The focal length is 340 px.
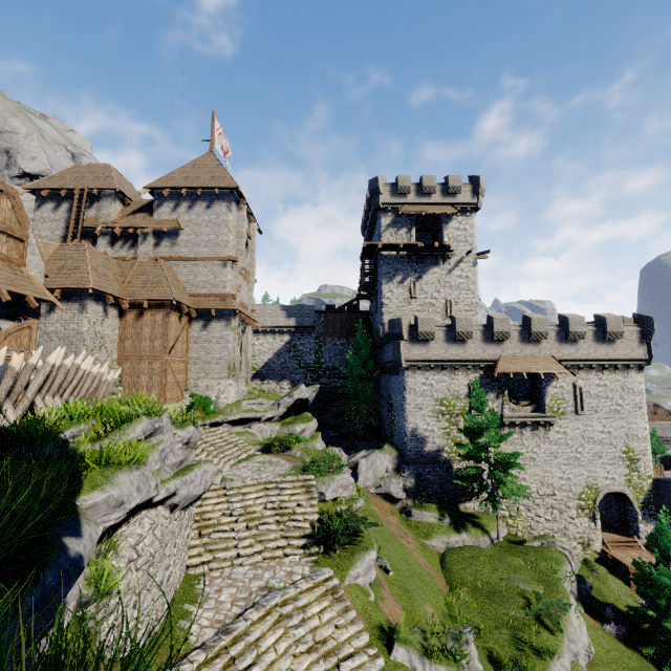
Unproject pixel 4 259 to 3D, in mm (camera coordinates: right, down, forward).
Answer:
(-13433, -3087, 13625)

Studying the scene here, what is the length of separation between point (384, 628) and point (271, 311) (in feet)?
110

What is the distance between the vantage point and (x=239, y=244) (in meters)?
26.0

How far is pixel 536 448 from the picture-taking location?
26516mm

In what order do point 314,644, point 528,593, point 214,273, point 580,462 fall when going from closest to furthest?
1. point 314,644
2. point 528,593
3. point 214,273
4. point 580,462

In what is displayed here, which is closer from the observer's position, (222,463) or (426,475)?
(222,463)

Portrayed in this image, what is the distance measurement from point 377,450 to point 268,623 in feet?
60.8

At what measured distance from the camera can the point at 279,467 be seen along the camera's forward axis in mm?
17547

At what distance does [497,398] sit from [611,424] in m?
9.24

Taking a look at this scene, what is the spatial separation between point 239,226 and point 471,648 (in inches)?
1058

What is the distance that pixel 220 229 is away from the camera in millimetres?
24953

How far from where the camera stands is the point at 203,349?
24.0 m

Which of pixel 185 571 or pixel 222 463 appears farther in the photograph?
pixel 222 463

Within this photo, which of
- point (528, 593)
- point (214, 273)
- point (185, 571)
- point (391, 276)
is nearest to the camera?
point (185, 571)

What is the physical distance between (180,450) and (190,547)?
3.51m

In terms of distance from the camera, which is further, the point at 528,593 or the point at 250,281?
the point at 250,281

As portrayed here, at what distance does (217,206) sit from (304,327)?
18.3 m

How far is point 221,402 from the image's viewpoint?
892 inches

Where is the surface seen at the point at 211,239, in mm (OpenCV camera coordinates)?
(-9206, -7108, 24859)

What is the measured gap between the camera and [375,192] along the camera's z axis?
3394cm

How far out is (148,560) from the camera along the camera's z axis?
8.42 metres

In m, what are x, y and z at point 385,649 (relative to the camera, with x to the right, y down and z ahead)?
(1.49, 9.41, 10.05)

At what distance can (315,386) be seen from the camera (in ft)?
103
